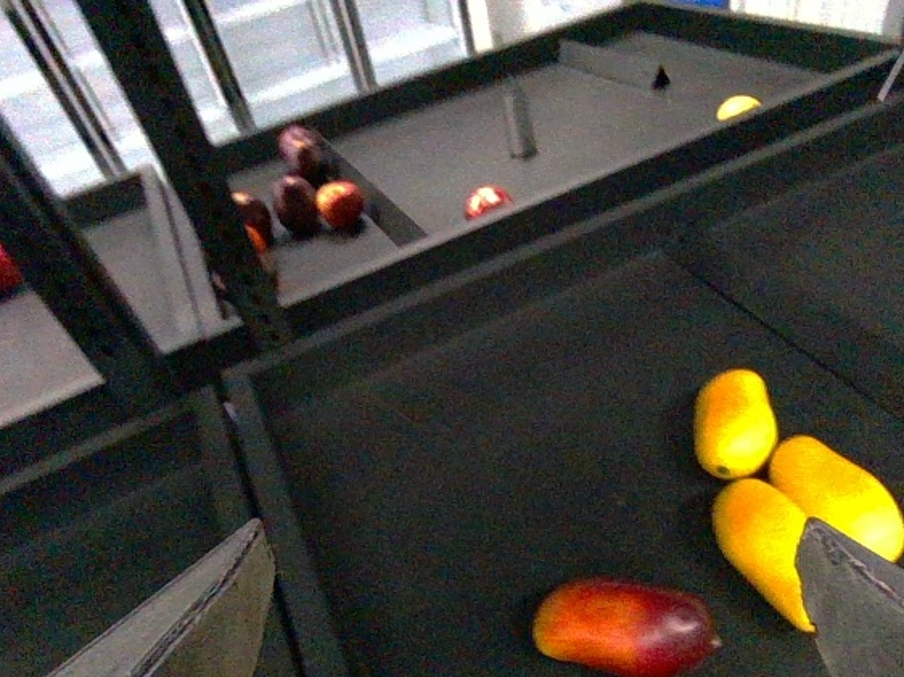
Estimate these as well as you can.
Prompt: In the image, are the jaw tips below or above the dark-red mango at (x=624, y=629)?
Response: above

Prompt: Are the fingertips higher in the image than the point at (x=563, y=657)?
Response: yes

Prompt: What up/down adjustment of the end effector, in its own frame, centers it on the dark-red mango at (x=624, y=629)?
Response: down by 27.4 centimeters

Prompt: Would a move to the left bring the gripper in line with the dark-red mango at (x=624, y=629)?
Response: no

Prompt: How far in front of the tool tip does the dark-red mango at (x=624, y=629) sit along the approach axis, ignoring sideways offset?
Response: about 21.0 centimeters

